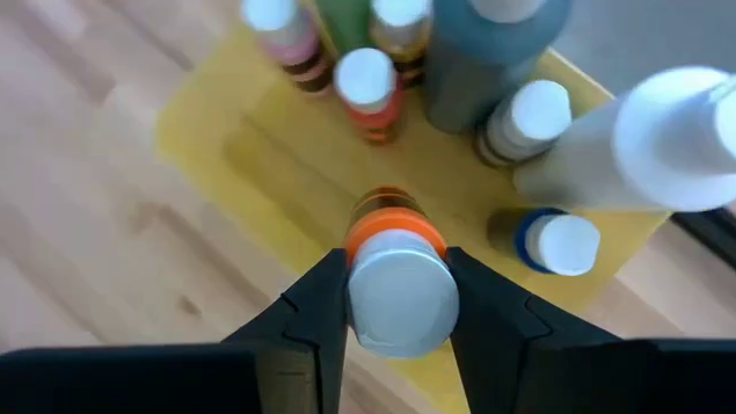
The z-distance from the camera to the spot at x=201, y=285 is 29.0 centimetres.
The z-distance from the camera to the spot at x=718, y=128 is 10.3 centimetres.
The z-distance from the camera to the tray seen at x=231, y=150 is 28.8 centimetres.
The z-distance from the camera to the spot at x=203, y=187 is 29.0 centimetres.
The z-distance from the camera to the spot at x=89, y=55 is 30.3 centimetres.
The z-distance from the camera to the spot at x=435, y=278 is 8.6 centimetres.
The Euclidean distance from the spot at x=718, y=128 to the tray seen at x=231, y=150 measures 27.4 centimetres.
Along the camera's viewing axis, the spot at x=89, y=244 is 30.1 centimetres out.
